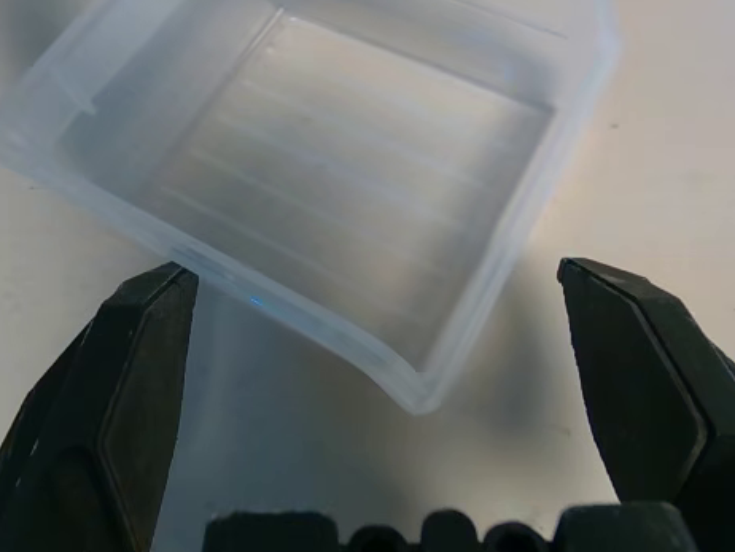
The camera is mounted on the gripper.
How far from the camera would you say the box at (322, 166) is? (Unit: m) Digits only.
0.179
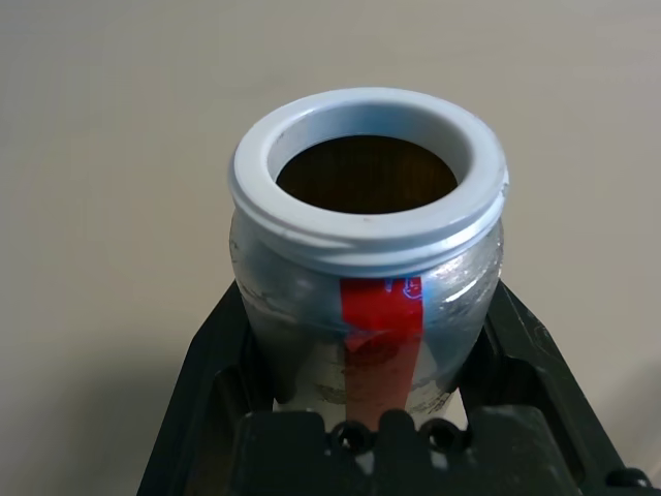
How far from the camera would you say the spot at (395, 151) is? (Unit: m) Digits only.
0.090
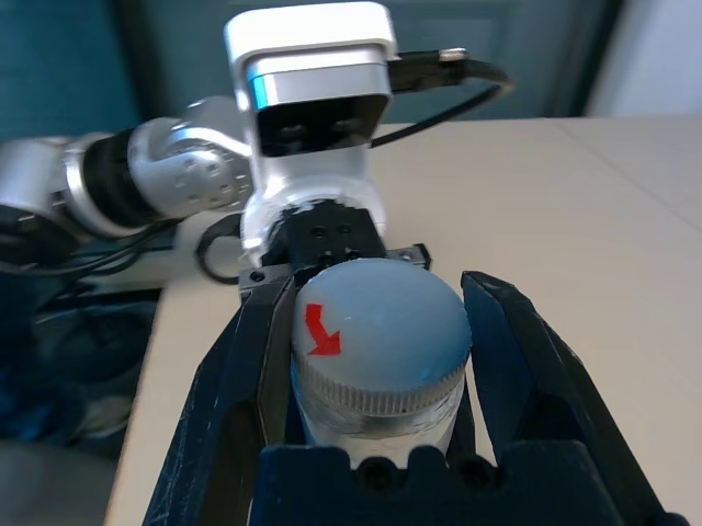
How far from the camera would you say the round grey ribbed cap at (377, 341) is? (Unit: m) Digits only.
0.109
